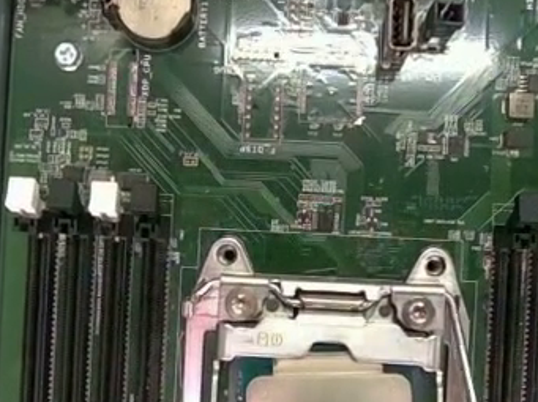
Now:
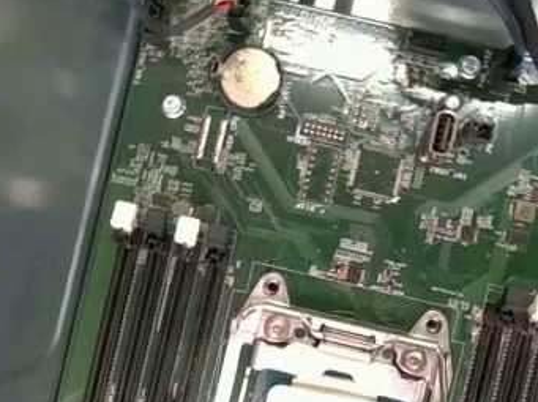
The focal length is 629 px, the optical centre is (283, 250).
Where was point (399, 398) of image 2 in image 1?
[410, 362]
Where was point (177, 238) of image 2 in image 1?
[93, 211]
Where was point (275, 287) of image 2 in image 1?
[232, 255]
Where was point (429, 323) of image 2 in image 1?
[430, 265]
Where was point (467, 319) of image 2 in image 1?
[475, 251]
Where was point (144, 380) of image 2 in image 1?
[91, 398]
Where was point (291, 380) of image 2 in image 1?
[271, 366]
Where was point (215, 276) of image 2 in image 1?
[154, 253]
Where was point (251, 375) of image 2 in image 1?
[221, 369]
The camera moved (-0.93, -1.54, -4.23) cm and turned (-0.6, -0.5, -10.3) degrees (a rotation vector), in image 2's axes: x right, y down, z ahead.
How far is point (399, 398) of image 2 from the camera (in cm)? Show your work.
Match in image 1: (410, 362)
Lens distortion: small
With the camera's turn undone = (410, 362) rotated by (0.6, 0.5, 10.3) degrees = (394, 377)
Parallax in y = 377 - 398 = -21 px
Pixels from centre = 377 - 250 = 127 px
Depth = (focal length * move down - pixels from centre * move ahead) / parallax = (629 * (-1.54) - 127 * (-4.23)) / (-21) = (-968.66 - (-537.21)) / (-21) = -431.45 / (-21) = 20.5 cm
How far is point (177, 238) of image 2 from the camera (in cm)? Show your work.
Match in image 1: (93, 211)
Lens distortion: small
With the camera's turn undone = (93, 211) rotated by (0.6, 0.5, 10.3) degrees = (109, 172)
Parallax in x = 109 - 177 = -68 px
Pixels from centre = 109 - 283 = -174 px
Depth = (focal length * move right - pixels from centre * move ahead) / parallax = (629 * (-0.93) - (-174) * (-4.23)) / (-68) = (-584.97 - 736.02) / (-68) = -1320.99 / (-68) = 19.4 cm
